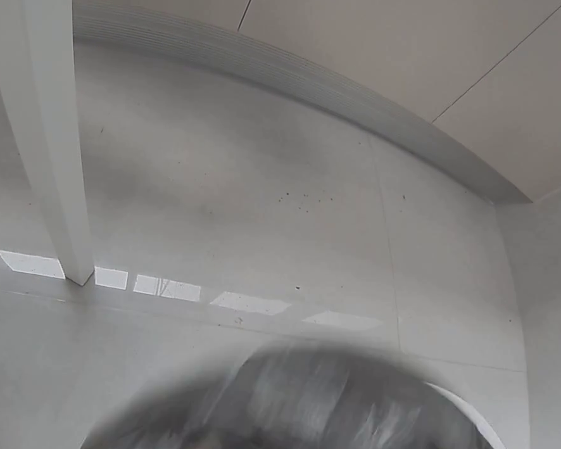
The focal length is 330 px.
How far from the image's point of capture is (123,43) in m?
0.522

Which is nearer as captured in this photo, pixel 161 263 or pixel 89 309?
pixel 89 309

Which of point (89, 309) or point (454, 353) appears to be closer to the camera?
point (89, 309)

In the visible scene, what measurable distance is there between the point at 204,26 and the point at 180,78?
98mm

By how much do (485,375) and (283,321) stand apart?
18.63 inches

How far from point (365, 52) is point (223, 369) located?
505mm

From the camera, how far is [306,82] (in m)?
0.625

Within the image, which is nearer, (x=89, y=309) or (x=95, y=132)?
(x=89, y=309)

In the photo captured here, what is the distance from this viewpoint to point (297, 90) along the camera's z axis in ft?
2.103

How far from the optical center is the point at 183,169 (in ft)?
1.468

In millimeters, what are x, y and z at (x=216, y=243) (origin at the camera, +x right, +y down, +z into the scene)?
(-80, 22, 412)

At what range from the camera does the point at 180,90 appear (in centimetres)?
52.8

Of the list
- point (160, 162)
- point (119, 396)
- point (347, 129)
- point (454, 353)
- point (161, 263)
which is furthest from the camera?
point (347, 129)

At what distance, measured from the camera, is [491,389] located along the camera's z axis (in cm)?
56.7

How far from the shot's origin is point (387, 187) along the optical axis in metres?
0.656

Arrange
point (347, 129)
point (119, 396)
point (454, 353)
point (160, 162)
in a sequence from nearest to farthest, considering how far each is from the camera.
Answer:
point (119, 396) < point (160, 162) < point (454, 353) < point (347, 129)

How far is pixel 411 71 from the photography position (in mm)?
540

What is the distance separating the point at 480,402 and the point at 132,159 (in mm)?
721

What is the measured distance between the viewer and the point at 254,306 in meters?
0.393

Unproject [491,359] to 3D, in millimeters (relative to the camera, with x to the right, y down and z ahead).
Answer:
(446, 242, 602)

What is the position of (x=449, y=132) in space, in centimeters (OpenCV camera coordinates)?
(33.2, -18.8, 64.6)

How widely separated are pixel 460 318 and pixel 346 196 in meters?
0.317

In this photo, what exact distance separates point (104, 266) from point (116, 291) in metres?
0.033
